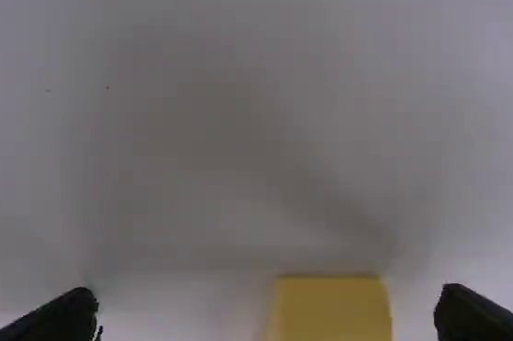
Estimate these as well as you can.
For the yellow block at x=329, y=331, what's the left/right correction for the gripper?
Right by 1.6cm
